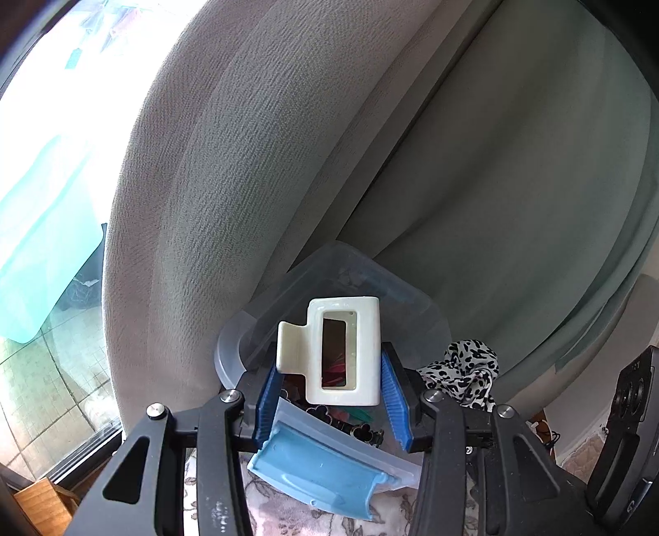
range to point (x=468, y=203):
32.1 cm
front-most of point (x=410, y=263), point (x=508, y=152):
point (x=508, y=152)
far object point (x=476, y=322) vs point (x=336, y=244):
point (x=476, y=322)
